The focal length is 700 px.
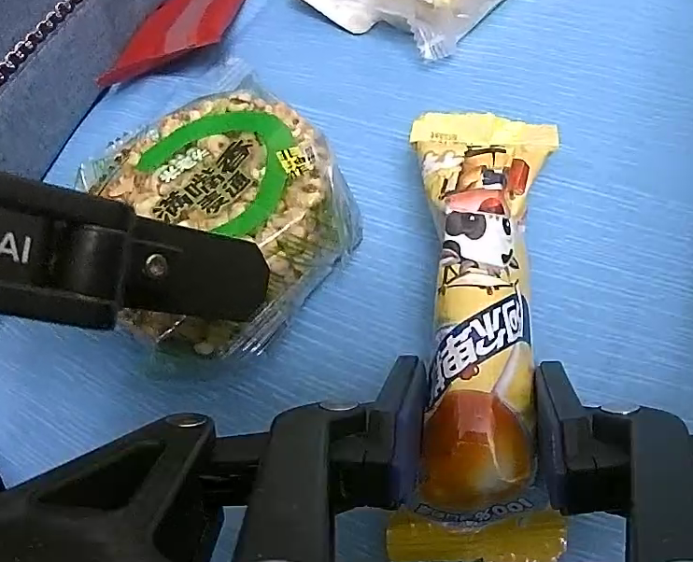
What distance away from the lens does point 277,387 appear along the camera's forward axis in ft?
0.627

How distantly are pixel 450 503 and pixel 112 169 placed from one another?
15.3 cm

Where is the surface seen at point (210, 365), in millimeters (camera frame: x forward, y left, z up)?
(200, 40, -25)

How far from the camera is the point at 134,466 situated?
0.089 m

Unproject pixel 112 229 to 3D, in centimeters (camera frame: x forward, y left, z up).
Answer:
(12.2, 4.3, 0.9)

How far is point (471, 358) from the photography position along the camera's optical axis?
0.439 ft

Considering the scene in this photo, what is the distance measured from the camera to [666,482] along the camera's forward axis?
0.073 m

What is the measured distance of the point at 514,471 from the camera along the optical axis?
12.1 centimetres

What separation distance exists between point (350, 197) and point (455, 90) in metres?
0.061

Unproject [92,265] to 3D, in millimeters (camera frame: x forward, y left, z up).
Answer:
(120, 46, 2)

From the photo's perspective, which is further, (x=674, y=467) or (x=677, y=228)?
(x=677, y=228)

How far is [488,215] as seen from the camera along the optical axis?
14.9 cm

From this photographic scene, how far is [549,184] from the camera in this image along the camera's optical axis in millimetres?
209

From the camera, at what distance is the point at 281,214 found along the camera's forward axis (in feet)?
0.608

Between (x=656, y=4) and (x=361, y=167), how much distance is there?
0.140m

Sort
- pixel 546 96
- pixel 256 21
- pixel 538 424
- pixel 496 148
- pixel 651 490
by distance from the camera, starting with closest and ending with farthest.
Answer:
pixel 651 490 < pixel 538 424 < pixel 496 148 < pixel 546 96 < pixel 256 21

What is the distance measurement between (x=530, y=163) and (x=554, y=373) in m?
0.057

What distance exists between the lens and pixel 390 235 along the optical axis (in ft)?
0.688

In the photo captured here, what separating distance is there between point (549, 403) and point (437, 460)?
0.080 feet

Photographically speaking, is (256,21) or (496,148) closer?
(496,148)

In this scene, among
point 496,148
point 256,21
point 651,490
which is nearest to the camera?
point 651,490

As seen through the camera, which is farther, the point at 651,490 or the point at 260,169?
the point at 260,169
